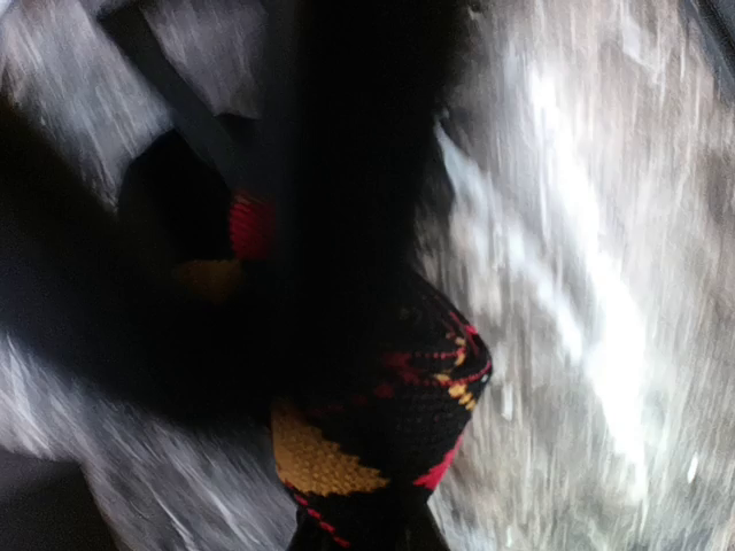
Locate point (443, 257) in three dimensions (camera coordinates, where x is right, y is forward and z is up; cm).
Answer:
(2.4, 10.7, 0.5)

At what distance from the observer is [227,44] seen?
0.12 m

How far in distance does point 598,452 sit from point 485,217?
0.08 meters

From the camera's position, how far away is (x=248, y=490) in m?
0.13

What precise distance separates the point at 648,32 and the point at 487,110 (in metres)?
0.07

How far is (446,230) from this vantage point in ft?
0.35

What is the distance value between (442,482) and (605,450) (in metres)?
0.05

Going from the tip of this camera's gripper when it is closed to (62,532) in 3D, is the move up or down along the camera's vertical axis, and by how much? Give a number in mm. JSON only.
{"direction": "down", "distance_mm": 67}

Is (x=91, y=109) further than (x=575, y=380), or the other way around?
(x=91, y=109)

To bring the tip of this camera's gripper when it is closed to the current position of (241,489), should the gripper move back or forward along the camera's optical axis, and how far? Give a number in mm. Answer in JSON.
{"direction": "forward", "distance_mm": 37}

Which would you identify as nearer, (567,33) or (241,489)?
(567,33)

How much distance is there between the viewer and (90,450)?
15.6 cm

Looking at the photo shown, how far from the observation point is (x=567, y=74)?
0.09 m

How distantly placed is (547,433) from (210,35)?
0.18 m

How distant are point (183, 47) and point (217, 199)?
0.08 metres

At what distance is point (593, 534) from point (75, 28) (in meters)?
0.35

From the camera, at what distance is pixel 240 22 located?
12.4cm

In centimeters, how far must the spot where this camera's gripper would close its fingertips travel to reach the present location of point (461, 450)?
3.2

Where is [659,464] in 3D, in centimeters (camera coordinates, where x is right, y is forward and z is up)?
(9.4, 8.8, -5.8)

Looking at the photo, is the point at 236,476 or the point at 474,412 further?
the point at 236,476

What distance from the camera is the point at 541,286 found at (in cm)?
10.0

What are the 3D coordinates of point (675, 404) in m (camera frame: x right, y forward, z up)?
(0.095, 0.087, -0.038)

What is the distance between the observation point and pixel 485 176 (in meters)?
0.10

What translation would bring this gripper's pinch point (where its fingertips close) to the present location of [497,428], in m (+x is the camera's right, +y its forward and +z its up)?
(0.038, 0.011, 0.010)

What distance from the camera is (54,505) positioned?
4.96 inches
